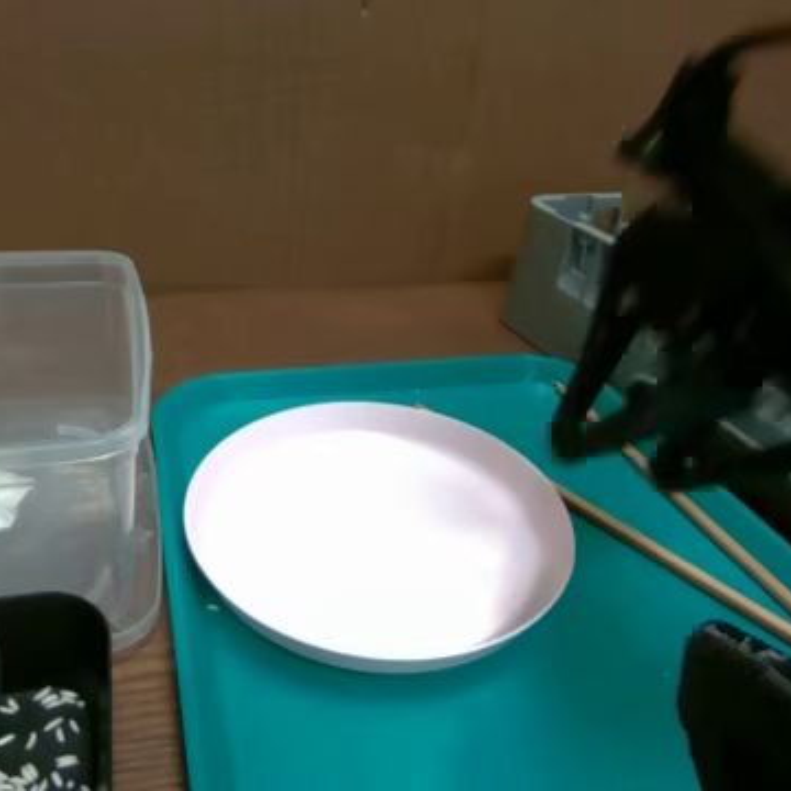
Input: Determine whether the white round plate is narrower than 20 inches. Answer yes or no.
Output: yes
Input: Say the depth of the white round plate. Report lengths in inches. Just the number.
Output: 14.1
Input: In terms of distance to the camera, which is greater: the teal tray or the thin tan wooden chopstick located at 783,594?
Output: thin tan wooden chopstick
